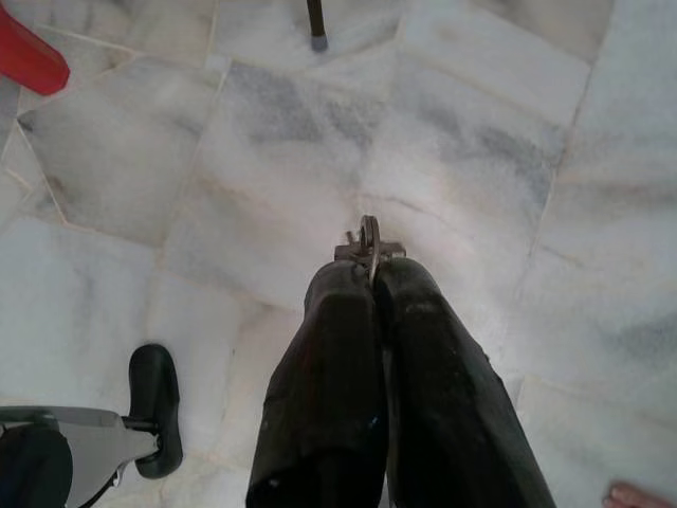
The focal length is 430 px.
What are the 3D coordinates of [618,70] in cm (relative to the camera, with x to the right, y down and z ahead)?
(45.1, -29.0, 67.8)

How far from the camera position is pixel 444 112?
687 mm

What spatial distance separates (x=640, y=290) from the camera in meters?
0.653

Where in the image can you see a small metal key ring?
(369,239)

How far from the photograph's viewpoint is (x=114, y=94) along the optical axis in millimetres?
723

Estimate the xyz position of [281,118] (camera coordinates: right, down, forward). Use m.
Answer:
(-0.091, -0.219, 0.702)

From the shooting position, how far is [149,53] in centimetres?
72.5

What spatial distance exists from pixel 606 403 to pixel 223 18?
2.872 ft

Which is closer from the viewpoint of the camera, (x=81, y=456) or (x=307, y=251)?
(x=81, y=456)

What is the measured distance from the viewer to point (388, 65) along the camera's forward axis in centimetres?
69.8

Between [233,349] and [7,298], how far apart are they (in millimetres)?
390

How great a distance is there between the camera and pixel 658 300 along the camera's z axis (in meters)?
0.650

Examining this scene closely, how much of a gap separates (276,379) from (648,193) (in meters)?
0.782

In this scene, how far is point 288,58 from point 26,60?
1.323 feet

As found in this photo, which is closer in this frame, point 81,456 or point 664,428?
point 81,456

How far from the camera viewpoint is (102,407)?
675 mm

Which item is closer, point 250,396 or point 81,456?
point 81,456

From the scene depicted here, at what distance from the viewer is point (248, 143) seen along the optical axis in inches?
27.64
